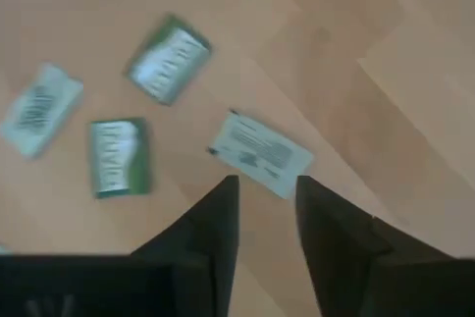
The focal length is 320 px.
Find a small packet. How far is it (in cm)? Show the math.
Pixel: (254, 149)
Opposite edges: (247, 175), (274, 131)
Apparent span = sqrt((274 - 247)^2 + (175 - 131)^2) = 52 px
True span: about 3.3 cm
Depth = focal length * true span / apparent span = 320 * 3.3 / 52 = 20.3 cm
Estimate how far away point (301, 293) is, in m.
0.20
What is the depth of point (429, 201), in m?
0.20
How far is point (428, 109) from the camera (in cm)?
19.9
